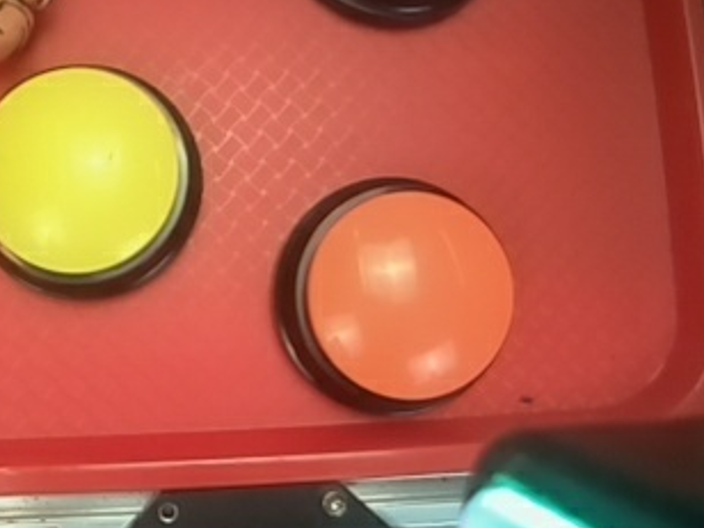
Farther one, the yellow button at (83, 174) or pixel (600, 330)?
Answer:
Pixel (600, 330)
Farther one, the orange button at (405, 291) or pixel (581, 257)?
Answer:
Pixel (581, 257)
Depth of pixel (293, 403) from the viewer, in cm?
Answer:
~29.2 cm
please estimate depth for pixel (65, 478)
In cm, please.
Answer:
~25.6 cm
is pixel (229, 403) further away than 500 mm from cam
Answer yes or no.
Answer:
No
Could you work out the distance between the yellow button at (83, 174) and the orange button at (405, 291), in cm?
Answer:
~11.8 cm
